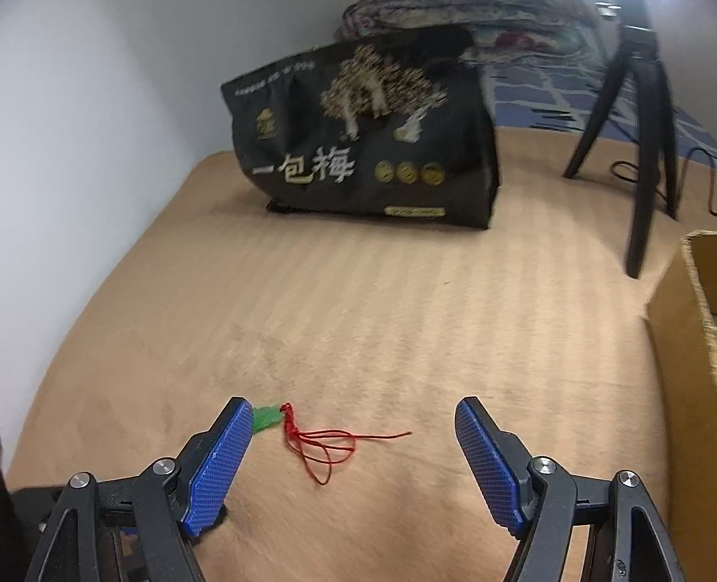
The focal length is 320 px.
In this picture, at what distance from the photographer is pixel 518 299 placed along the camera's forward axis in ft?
0.585

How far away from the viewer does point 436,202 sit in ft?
0.737

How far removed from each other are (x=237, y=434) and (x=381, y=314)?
12.4cm

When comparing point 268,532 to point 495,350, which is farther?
point 495,350

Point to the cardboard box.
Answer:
[684, 344]

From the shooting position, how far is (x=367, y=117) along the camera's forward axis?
0.211m

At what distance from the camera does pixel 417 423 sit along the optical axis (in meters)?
0.147

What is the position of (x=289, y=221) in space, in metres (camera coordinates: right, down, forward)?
(-0.066, -0.068, 0.303)

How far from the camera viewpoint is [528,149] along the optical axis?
0.295 m

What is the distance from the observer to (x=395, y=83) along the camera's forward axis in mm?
184

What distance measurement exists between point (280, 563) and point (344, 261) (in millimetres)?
205

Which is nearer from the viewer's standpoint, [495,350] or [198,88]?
[495,350]

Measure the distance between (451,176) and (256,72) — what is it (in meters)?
0.189

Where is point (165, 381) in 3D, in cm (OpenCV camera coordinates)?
(-15.1, 6.8, 21.0)

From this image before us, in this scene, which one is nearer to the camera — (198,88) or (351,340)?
(351,340)

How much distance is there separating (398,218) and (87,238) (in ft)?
1.438

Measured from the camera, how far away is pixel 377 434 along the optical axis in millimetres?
149

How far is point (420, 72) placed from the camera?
0.561 feet
